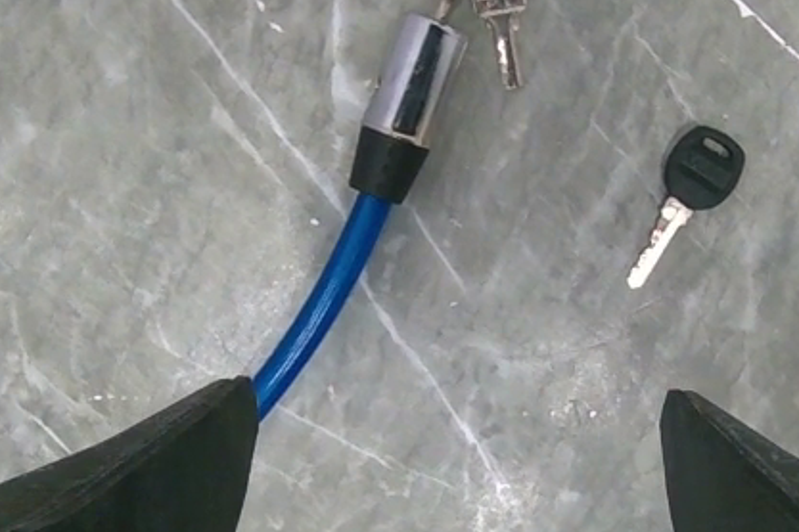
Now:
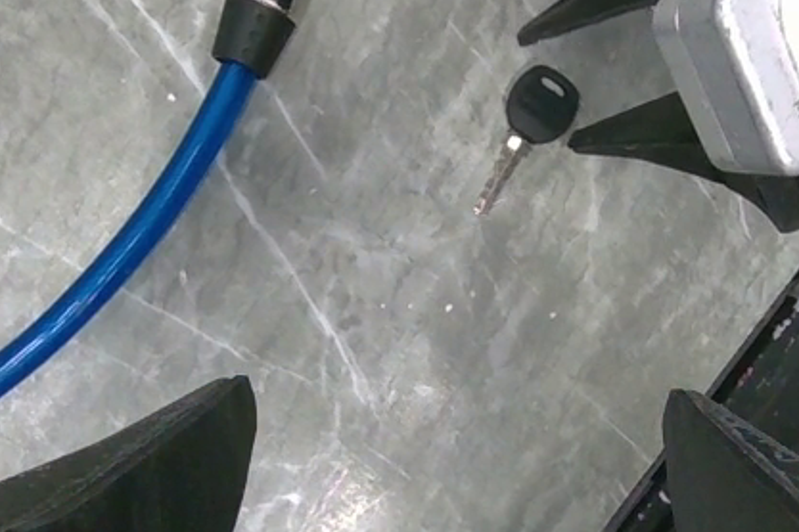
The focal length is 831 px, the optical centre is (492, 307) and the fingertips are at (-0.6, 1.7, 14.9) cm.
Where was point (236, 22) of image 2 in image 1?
[369, 156]
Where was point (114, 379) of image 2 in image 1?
[271, 486]
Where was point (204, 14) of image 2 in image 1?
[342, 138]
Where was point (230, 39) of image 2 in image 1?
[365, 172]
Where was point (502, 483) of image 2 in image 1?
out of view
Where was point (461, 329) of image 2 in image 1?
[606, 434]
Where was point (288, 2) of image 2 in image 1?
[418, 132]
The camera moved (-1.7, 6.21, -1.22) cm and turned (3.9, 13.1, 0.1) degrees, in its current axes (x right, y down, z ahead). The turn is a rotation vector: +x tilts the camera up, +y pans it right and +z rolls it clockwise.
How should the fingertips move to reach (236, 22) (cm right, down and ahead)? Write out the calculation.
Match in image 1: (369, 156)
Lens distortion: small
Without the rotation = (369, 156) rotated by (-3.9, -13.1, -0.1) degrees = (166, 207)
Shift in y = 207 - 22 = 185 px
Pixels from centre = 207 - 307 = -100 px
Depth = (focal length * move down - pixels from centre * move ahead) / shift = (831 * 6.21 - (-100) * (-1.22)) / 185 = (5160.51 - 122) / 185 = 5038.51 / 185 = 27.2 cm
Right of the camera = (x - centre x) * depth / focal length = (236 - 492) * 27.2 / 831 = -8.4 cm
Down from the camera = (y - centre y) * depth / focal length = (22 - 307) * 27.2 / 831 = -9.3 cm
Offset = (right, down, depth) - fingertips = (-8.4, -9.3, 27.2) - (-0.6, 1.7, 14.9) = (-7.8, -11.0, 12.3) cm
Would the fingertips close on that exact spot? no
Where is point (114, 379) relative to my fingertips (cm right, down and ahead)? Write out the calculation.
Match in image 1: (271, 486)
Lens distortion: small
Without the rotation = (271, 486) rotated by (-3.9, -13.1, -0.1) degrees = (44, 567)
Shift in y = 567 - 379 = 188 px
Pixels from centre = 567 - 307 = 260 px
Depth = (focal length * move down - pixels from centre * move ahead) / shift = (831 * 6.21 - 260 * (-1.22)) / 188 = (5160.51 - (-317.2)) / 188 = 5477.71 / 188 = 29.1 cm
Right of the camera ~ -13.4 cm
Down from the camera ~ 2.6 cm
Offset = (right, down, depth) - fingertips = (-13.4, 2.6, 29.1) - (-0.6, 1.7, 14.9) = (-12.8, 0.9, 14.2) cm
Would the fingertips close on that exact spot? no
